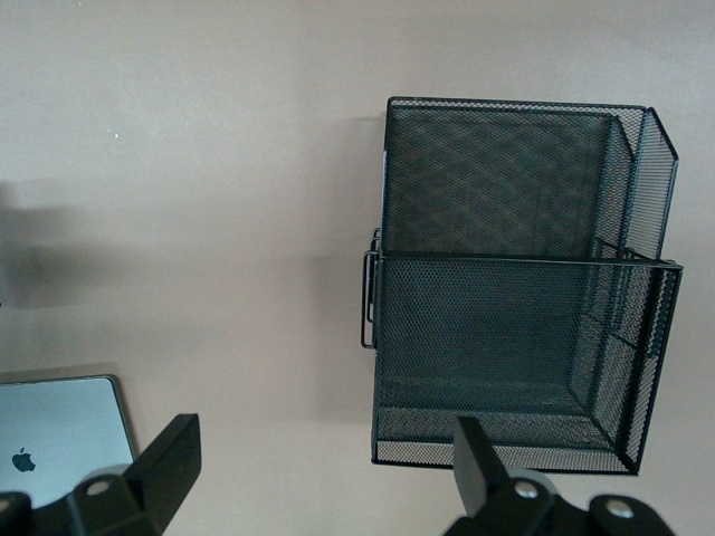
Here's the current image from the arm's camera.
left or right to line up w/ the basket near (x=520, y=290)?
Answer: Right.
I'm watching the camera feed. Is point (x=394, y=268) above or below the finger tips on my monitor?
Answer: Above.
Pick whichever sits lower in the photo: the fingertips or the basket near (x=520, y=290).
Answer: The fingertips.
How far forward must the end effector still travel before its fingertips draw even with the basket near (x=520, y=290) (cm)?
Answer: 34.2 centimeters.
